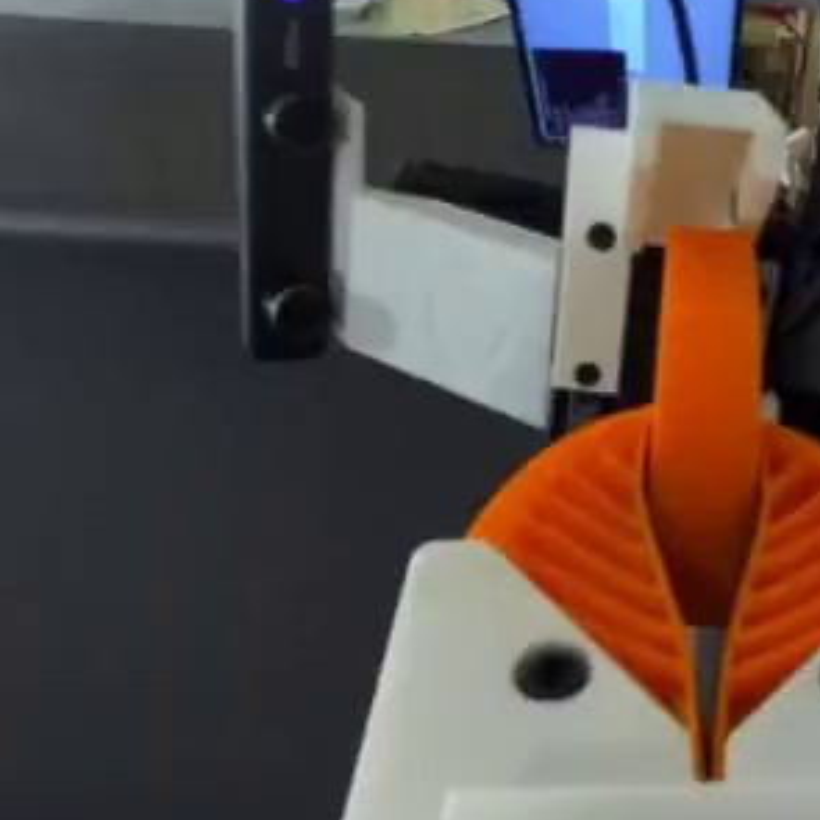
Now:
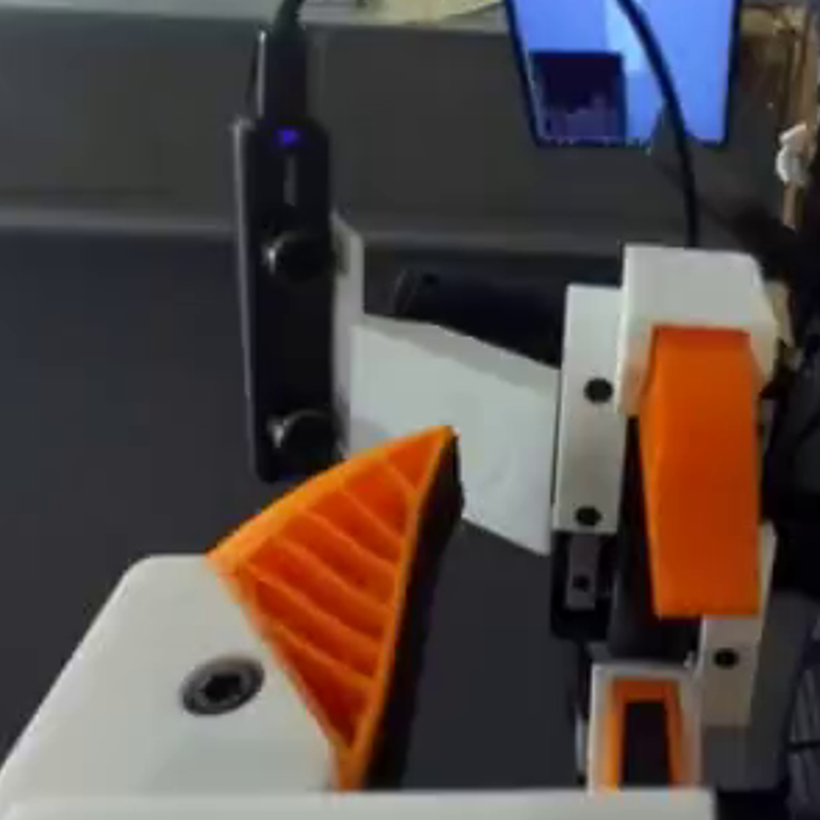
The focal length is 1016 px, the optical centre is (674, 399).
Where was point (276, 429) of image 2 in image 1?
[271, 304]
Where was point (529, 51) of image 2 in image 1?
[533, 50]
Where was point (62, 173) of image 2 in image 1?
[64, 181]
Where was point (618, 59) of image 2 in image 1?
[621, 58]
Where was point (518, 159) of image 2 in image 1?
[519, 170]
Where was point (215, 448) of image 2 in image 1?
[211, 453]
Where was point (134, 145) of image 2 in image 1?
[137, 153]
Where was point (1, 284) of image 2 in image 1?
[0, 290]
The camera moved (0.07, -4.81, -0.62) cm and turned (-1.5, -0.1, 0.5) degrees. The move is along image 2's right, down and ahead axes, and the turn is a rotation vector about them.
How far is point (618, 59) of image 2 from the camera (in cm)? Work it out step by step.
Same point in image 1: (621, 58)
Lens distortion: small
Without the rotation = (621, 58) rotated by (1.5, 0.1, -0.5) degrees = (619, 29)
Disparity in y = 29 − 59 = -30 px
Pixels from centre = 29 − 399 = -370 px
Depth = (focal length × move down − pixels from centre × move ahead) / disparity = (1016 × (-4.81) − (-370) × (-0.62)) / (-30) = (-4886.96 − 229.4) / (-30) = -5116.36 / (-30) = 170.5 cm
